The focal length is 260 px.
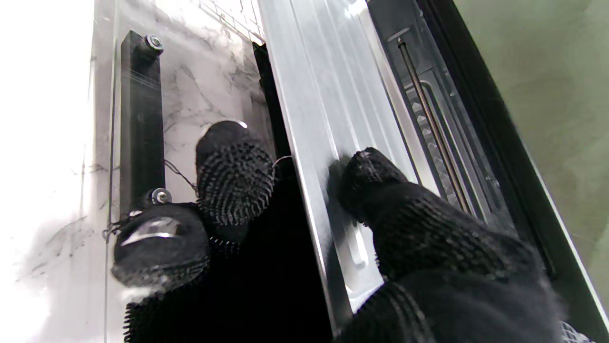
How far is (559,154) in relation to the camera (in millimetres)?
431

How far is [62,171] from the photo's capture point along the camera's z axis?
0.128m

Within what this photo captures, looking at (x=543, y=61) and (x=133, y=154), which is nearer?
(x=133, y=154)

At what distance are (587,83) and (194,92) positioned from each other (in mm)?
617

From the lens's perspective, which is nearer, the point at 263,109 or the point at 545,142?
the point at 263,109

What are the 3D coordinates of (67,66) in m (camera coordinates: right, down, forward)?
(-0.131, -0.061, 0.145)

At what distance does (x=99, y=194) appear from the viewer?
13.8 cm

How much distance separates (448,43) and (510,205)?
0.117m

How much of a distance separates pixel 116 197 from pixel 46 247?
38 mm

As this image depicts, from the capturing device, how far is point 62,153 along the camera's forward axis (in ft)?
0.426

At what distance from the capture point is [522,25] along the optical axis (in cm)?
51.1

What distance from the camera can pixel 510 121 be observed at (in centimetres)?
15.5

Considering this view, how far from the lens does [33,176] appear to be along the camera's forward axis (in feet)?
0.388

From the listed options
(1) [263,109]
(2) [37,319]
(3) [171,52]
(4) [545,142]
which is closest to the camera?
(2) [37,319]

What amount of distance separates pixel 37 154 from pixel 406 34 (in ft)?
1.041

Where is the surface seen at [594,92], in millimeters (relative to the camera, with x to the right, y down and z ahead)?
(489, -136, 419)

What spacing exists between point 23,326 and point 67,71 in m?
0.128

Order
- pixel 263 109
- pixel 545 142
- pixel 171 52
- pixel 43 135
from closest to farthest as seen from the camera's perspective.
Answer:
pixel 43 135 → pixel 171 52 → pixel 263 109 → pixel 545 142

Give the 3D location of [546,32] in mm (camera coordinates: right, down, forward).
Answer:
(468, -269, 480)

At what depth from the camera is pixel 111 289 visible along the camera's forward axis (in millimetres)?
129

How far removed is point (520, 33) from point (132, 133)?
69.7cm

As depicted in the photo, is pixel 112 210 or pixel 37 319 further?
pixel 112 210

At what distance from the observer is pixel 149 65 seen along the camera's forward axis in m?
0.162
